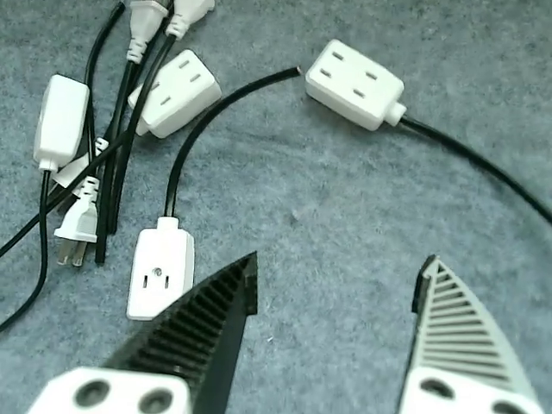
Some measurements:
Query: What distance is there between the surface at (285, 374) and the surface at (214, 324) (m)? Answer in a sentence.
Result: I get 0.119 m.
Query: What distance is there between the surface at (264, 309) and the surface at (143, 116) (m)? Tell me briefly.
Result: 0.127 m
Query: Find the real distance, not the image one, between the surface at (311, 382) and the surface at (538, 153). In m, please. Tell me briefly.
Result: Close to 0.169 m.
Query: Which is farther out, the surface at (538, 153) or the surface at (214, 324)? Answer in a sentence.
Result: My answer is the surface at (538, 153).
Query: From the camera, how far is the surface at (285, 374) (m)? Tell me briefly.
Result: Somewhere near 0.201 m.
